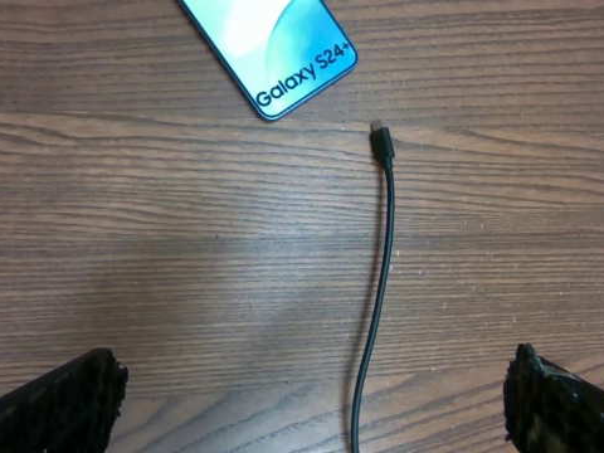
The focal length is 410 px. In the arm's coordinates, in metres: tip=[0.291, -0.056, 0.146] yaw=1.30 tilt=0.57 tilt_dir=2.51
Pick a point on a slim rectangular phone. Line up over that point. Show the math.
Slim rectangular phone: pixel (277, 39)
Going straight down, the gripper lands at: (260, 299)
Offset right in the picture ≈ 0.006 m
Offset up in the picture ≈ 0.158 m
Picture right, in the arm's axes = (cos(yaw), sin(yaw)) = (cos(1.30), sin(1.30)) = (0.267, 0.964)
Picture up, in the arm's axes = (-sin(yaw), cos(yaw)) = (-0.964, 0.267)
Move = offset right × picture right + offset up × picture up = 0.006 × (0.267, 0.964) + 0.158 × (-0.964, 0.267) = (-0.151, 0.048) m
Goal = tip + move = (0.291, -0.056) + (-0.151, 0.048) = (0.140, -0.008) m
Distance to move = √((-0.151)² + 0.048²) = 0.158 m
Lined up before the move (within 0.02 m)? 0.158 ≥ 0.02, so no
